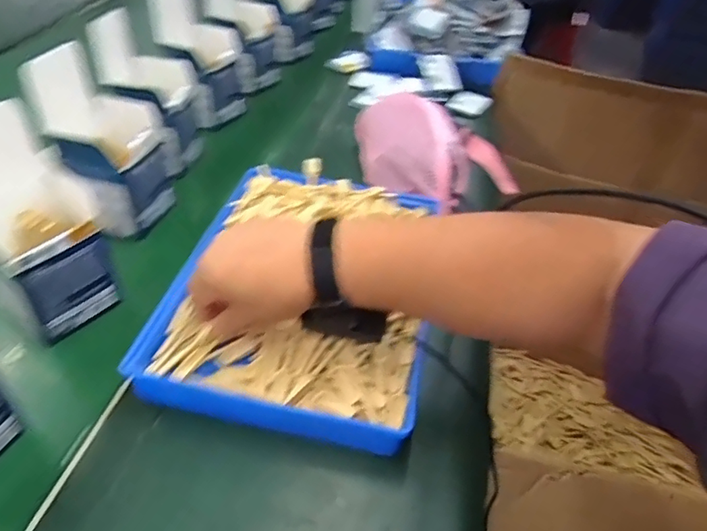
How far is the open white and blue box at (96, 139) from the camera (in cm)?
58.3
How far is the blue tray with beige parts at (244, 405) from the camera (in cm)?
52.7
